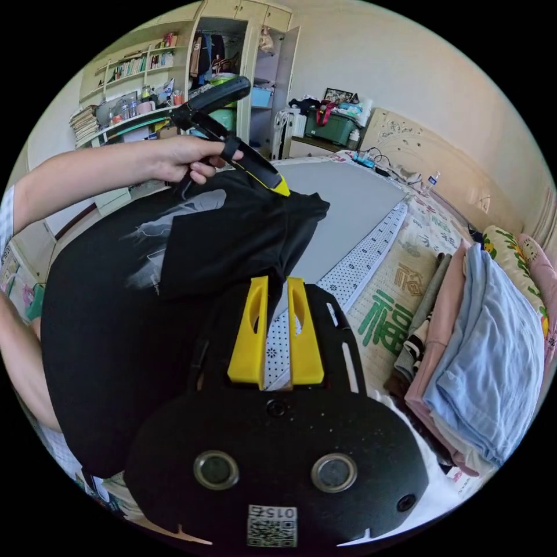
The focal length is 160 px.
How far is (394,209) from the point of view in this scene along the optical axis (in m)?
0.586

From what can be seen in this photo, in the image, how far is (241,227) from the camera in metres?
0.339

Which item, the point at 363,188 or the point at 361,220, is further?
the point at 363,188

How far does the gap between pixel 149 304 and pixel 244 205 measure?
0.326m

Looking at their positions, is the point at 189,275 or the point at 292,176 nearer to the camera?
the point at 189,275

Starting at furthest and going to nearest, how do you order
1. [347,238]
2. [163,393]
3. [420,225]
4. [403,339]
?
[420,225] → [347,238] → [403,339] → [163,393]

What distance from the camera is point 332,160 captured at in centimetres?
101.4

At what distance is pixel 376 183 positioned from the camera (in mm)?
820

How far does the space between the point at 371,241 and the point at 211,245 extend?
1.283ft

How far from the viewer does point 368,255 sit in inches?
13.97

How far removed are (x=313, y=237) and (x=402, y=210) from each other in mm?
633

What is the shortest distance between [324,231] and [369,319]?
23.1 centimetres

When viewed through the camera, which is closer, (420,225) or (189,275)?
(189,275)

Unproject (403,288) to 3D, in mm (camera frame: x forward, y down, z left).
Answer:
(312, 8, -282)

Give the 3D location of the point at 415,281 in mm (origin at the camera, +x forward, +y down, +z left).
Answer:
(330, -8, -342)

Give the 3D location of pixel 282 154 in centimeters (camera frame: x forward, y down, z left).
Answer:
(180.7, -175.5, -3.1)

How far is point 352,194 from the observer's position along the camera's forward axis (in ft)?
1.907

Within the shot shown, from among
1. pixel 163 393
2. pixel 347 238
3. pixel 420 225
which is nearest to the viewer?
pixel 163 393

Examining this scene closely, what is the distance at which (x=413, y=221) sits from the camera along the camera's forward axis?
1.871ft

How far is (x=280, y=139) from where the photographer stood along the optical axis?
1.667m

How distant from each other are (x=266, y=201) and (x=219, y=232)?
0.180 metres

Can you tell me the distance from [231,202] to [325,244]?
0.913 ft

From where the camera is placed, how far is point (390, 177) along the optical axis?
108.9cm
